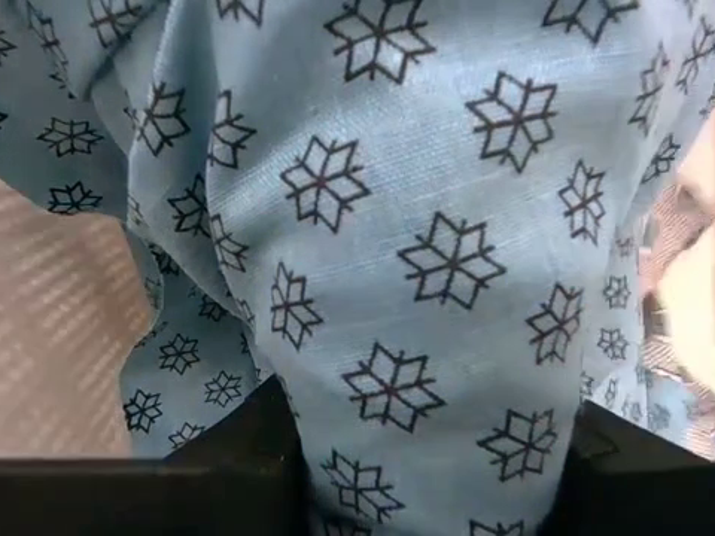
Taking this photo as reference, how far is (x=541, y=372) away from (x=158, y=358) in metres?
0.097

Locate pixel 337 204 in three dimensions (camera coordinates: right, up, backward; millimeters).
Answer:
(-2, 7, -57)

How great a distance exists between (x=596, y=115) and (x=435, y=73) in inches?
0.80

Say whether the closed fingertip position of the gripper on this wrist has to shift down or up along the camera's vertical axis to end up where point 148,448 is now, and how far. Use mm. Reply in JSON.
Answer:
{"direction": "down", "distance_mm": 26}

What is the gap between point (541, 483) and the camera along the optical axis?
0.061 meters

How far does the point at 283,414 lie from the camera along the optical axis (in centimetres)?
6.9

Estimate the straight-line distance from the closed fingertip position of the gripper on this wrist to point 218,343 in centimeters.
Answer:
4.7

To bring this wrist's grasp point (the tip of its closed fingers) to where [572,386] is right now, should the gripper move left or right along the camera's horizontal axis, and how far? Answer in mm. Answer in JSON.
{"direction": "right", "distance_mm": 18}

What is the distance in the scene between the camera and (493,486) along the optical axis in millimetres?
61

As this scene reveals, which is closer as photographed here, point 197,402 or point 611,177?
point 611,177

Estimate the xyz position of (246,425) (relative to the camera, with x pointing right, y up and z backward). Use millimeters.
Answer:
(-15, -21, -65)

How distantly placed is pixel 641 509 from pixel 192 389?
10.1 cm

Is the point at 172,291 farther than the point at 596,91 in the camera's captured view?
Yes

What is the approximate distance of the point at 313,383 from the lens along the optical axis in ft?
0.202

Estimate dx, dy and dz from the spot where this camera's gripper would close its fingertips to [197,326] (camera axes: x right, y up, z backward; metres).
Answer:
(-0.051, 0.005, -0.014)

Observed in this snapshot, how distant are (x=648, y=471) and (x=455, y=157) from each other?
0.038m

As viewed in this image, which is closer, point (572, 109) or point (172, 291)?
point (572, 109)

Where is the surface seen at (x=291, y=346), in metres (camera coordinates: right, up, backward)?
(-0.009, -0.010, -0.063)

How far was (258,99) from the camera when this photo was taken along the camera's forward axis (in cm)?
5.9

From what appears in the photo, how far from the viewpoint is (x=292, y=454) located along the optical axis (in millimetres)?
60

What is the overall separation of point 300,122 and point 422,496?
5.0 cm

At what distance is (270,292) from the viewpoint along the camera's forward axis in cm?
6.4

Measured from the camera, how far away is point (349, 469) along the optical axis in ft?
0.205

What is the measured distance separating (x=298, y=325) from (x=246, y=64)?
33 mm

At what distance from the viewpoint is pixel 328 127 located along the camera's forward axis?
57mm
